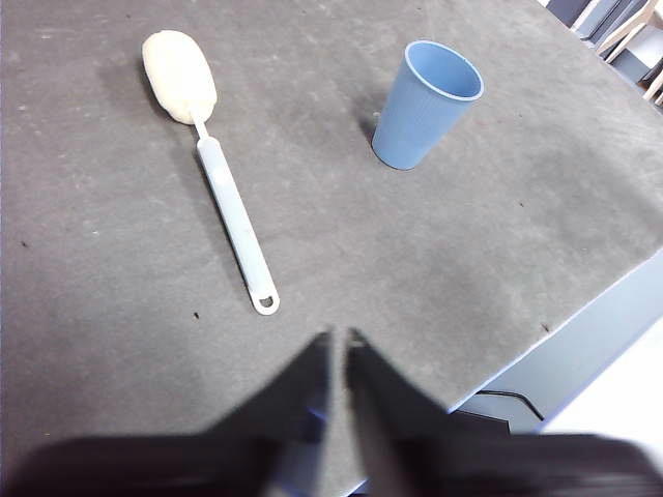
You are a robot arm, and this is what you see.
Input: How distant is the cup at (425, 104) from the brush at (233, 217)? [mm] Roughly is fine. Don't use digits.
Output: two hundred four millimetres
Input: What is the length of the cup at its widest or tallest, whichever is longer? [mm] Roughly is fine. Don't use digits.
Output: one hundred twenty-seven millimetres
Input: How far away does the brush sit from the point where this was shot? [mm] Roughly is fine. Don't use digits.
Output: three hundred seventy-six millimetres
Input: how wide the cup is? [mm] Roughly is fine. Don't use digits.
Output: seventy-two millimetres
